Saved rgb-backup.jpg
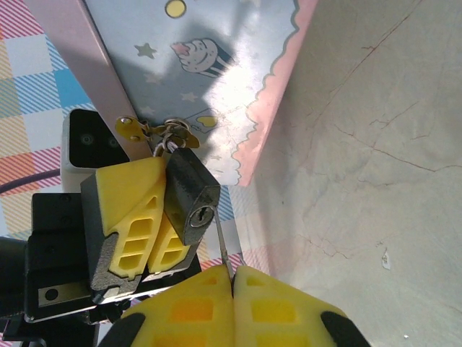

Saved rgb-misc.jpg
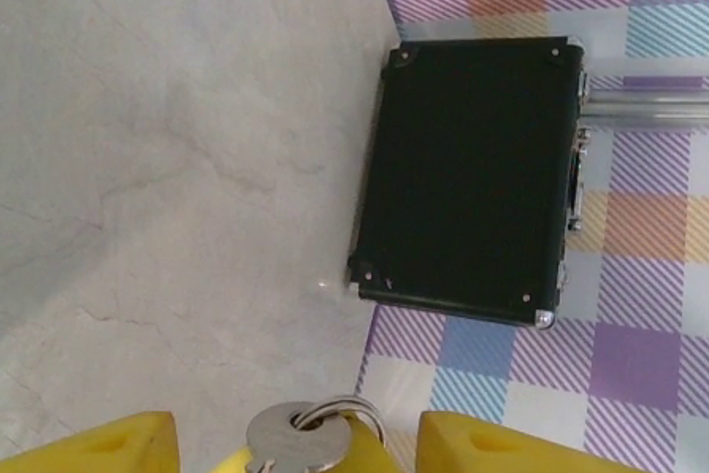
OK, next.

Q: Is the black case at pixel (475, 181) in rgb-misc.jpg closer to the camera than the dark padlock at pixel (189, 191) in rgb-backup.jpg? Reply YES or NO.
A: NO
